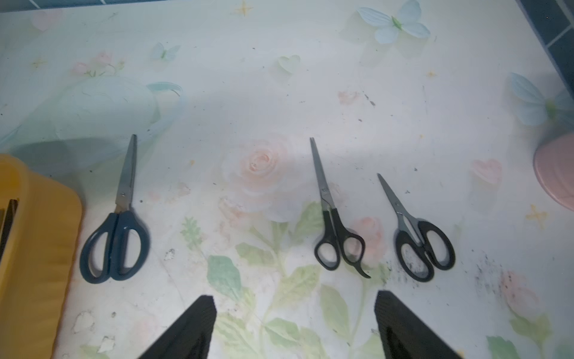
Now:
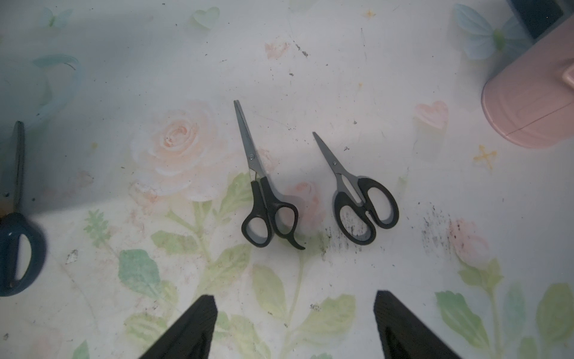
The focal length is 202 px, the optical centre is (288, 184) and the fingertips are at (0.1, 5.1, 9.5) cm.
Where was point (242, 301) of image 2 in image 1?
[310, 315]
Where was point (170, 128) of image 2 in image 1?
[255, 155]
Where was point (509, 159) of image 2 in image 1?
[559, 221]
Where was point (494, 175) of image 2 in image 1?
[544, 234]
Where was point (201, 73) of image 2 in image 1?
[283, 111]
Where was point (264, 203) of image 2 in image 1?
[334, 231]
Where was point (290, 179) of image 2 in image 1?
[356, 212]
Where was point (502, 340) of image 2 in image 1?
out of view
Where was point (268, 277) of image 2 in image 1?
[334, 298]
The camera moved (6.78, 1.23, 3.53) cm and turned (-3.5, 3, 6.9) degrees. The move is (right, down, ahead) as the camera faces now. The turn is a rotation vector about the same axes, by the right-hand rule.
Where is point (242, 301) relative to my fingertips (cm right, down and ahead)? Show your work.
Match in image 1: (310, 315)
Lens distortion: small
Corrected for the turn = (310, 315) rotated by (3.5, -3, -6.9) degrees = (313, 295)
Disparity in x = 313 − 242 = 71 px
Pixels from centre = 313 − 288 = 25 px
Depth = (focal length × move right − pixels from centre × move ahead) / disparity = (202 × 6.78 − 25 × 3.53) / 71 = (1369.56 − 88.25) / 71 = 1281.31 / 71 = 18.0 cm
Right of the camera ≈ -4.1 cm
Down from the camera ≈ 9.7 cm
From the fingertips = (right, down, depth) − fingertips = (-4.1, 9.7, 18.0) − (0.1, 5.1, 9.5) = (-4.2, 4.6, 8.5) cm
Would the fingertips close on that exact spot? no
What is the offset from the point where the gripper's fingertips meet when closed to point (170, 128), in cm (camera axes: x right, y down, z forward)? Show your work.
Match in image 1: (255, 155)
Lens distortion: small
Corrected for the turn = (255, 155) rotated by (3.5, -3, -6.9) degrees = (240, 147)
Disparity in x = 240 − 170 = 70 px
Pixels from centre = 240 − 288 = -48 px
Depth = (focal length × move right − pixels from centre × move ahead) / disparity = (202 × 6.78 − (-48) × 3.53) / 70 = (1369.56 − (-169.44)) / 70 = 1539 / 70 = 22.0 cm
Right of the camera ≈ -12.8 cm
Down from the camera ≈ -5.7 cm
From the fingertips = (right, down, depth) − fingertips = (-12.8, -5.7, 22.0) − (0.1, 5.1, 9.5) = (-12.9, -10.8, 12.5) cm
Would the fingertips close on that exact spot? no
